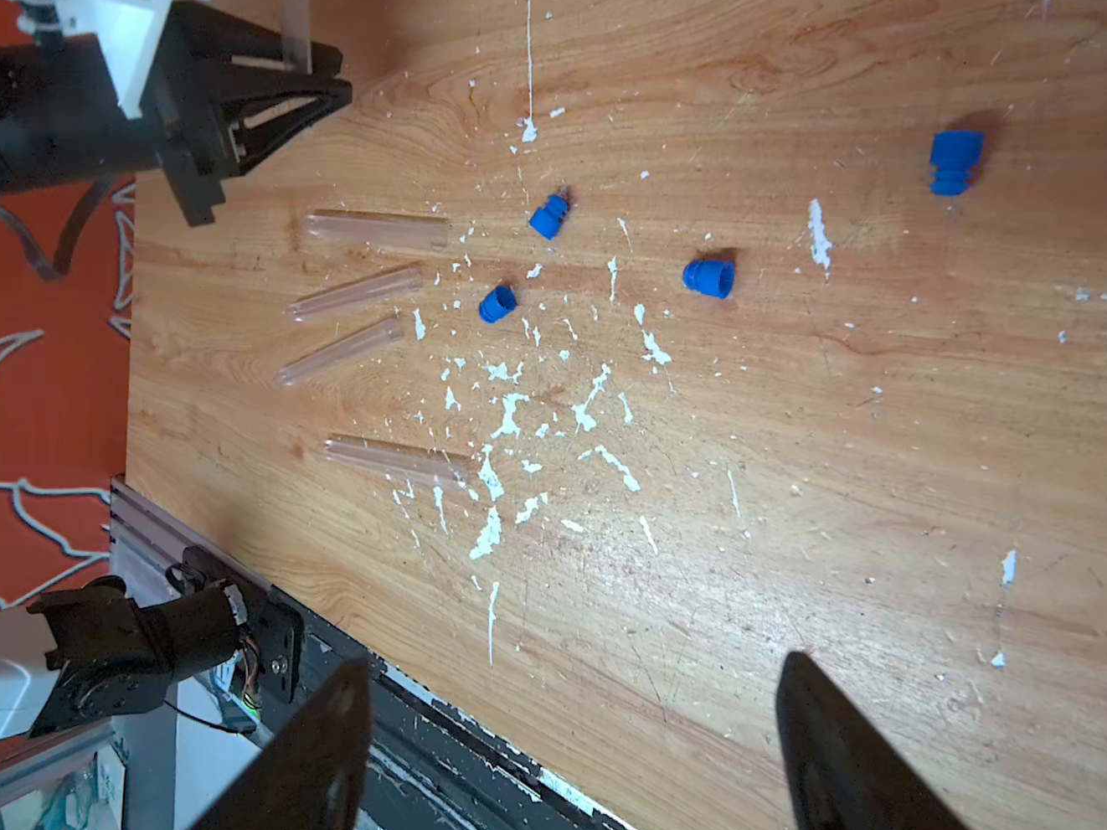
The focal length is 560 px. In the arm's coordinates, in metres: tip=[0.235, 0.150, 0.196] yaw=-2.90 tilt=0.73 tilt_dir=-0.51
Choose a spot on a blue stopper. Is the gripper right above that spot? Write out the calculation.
Blue stopper: at (960, 145)
Going straight down, the gripper lands at: (809, 492)
Gap right in the image ≈ 0.055 m
Gap up in the image ≈ 0.128 m
Image right, in the arm's axes = (cos(yaw), sin(yaw)) = (cos(-2.90), sin(-2.90)) = (-0.971, -0.239)
Image up, in the arm's axes = (-sin(yaw), cos(yaw)) = (0.239, -0.971)
Move = gap right × image right + gap up × image up = 0.055 × (-0.971, -0.239) + 0.128 × (0.239, -0.971) = (-0.023, -0.137) m
New position = tip + move = (0.235, 0.150) + (-0.023, -0.137) = (0.212, 0.013) m
Length of the move = √((-0.023)² + (-0.137)²) = 0.139 m
Lined up (within 0.02 m)? 0.139 ≥ 0.02, so no
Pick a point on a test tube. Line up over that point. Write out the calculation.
Test tube: at (373, 337)
Going straight down, the gripper lands at: (809, 492)
Gap right in the image ≈ -0.295 m
Gap up in the image ≈ 0.071 m
Image right, in the arm's axes = (cos(yaw), sin(yaw)) = (cos(-2.90), sin(-2.90)) = (-0.971, -0.239)
Image up, in the arm's axes = (-sin(yaw), cos(yaw)) = (0.239, -0.971)
Move = gap right × image right + gap up × image up = -0.295 × (-0.971, -0.239) + 0.071 × (0.239, -0.971) = (0.303, 0.002) m
New position = tip + move = (0.235, 0.150) + (0.303, 0.002) = (0.538, 0.152) m
Length of the move = √(0.303² + 0.002²) = 0.303 m
Lined up to begin with (within 0.02 m)? 0.303 ≥ 0.02, so no
